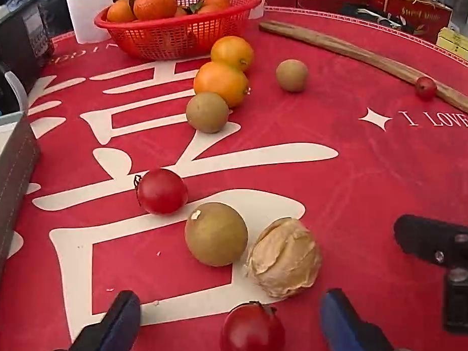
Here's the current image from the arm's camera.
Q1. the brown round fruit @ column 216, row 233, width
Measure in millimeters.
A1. About 25 mm

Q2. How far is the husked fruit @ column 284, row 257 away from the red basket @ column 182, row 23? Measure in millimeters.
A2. About 203 mm

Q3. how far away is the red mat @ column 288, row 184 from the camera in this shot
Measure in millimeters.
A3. About 161 mm

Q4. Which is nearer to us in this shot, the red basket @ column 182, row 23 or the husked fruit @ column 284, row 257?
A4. The husked fruit

